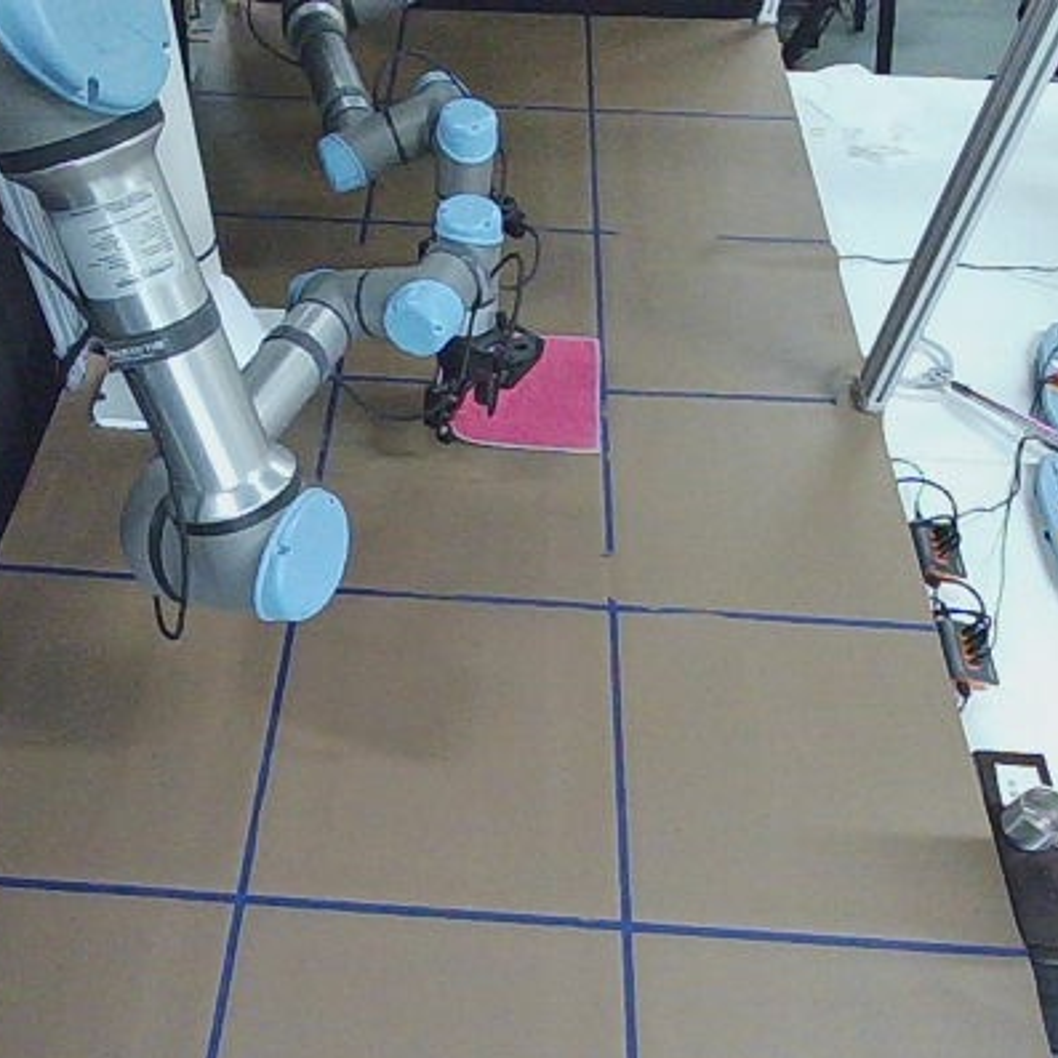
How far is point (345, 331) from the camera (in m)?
1.106
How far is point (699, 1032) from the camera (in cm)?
94.8
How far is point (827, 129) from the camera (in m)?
2.074
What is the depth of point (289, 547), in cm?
80.9
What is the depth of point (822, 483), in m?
1.353
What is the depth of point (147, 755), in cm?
111.6
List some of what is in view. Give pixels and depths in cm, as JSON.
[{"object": "orange connector box two", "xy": [963, 632], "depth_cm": 129.3}, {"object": "aluminium frame post", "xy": [920, 291], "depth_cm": 126.5}, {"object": "orange connector box one", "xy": [939, 544], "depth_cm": 137.2}, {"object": "grabber reach tool", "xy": [926, 366], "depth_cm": 163.1}, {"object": "black tray with metal cylinder", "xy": [1048, 886], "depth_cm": 106.6}]
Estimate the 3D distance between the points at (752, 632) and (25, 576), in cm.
92.6
